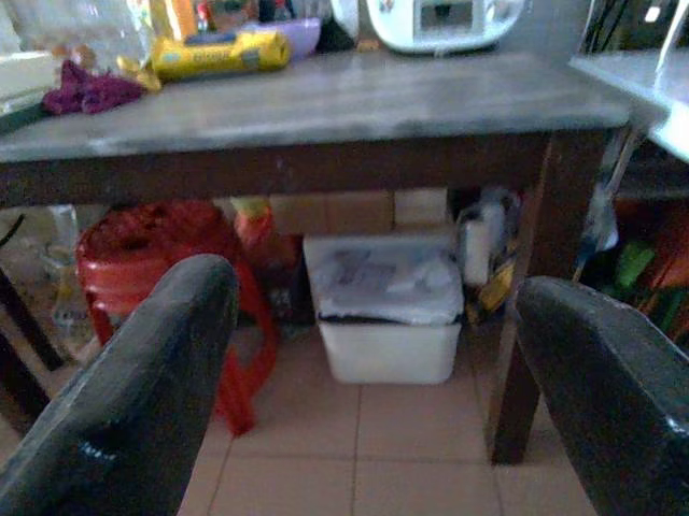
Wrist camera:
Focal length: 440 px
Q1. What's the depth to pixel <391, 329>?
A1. Close to 93.5cm.

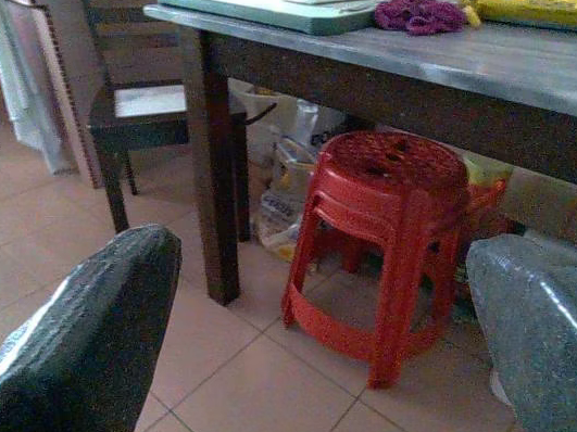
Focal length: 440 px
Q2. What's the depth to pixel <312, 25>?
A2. Close to 60.6cm.

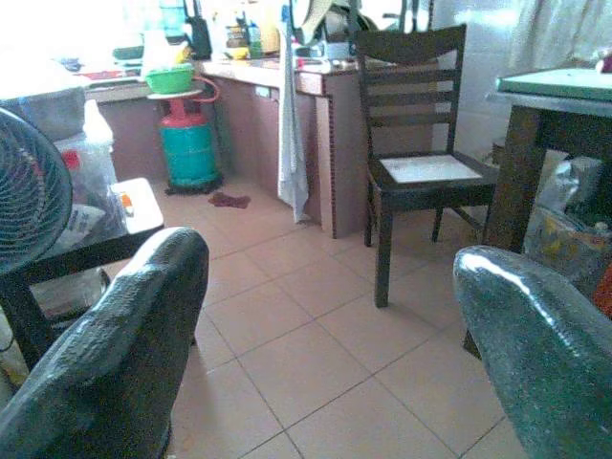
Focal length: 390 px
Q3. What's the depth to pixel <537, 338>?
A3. Close to 6.9cm.

